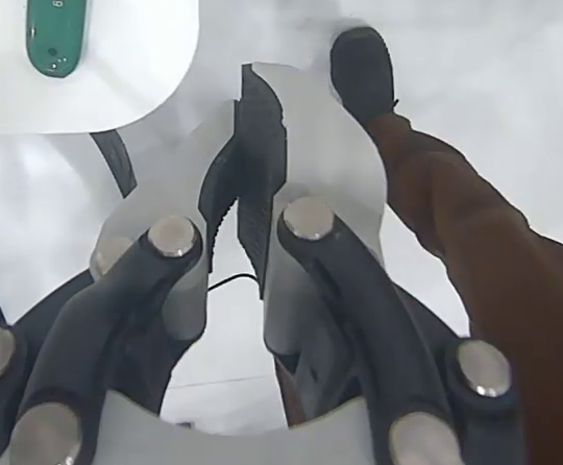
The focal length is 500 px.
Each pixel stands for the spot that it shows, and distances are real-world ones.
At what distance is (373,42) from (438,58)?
0.549 ft

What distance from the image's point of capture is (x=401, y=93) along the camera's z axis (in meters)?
0.940

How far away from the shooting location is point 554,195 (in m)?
1.199

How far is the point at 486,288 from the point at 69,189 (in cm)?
46.9

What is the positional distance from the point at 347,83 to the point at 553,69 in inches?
18.54

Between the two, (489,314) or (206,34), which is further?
(206,34)

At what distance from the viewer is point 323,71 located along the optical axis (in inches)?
34.17

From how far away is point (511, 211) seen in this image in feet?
2.044

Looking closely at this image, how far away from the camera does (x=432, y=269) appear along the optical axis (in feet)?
4.110

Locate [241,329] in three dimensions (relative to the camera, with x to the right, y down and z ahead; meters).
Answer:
(-0.103, 0.222, 1.239)

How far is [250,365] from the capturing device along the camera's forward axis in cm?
131.7

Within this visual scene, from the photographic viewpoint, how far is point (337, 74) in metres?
0.831

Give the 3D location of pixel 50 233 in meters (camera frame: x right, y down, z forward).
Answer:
(-0.275, 0.004, 0.589)

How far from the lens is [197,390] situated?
1.305 metres

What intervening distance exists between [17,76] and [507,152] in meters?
1.075

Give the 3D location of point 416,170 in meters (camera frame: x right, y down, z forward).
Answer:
(0.184, -0.084, 0.718)

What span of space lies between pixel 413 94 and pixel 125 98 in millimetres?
826

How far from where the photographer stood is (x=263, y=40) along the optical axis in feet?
2.649

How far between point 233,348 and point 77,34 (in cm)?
113.7
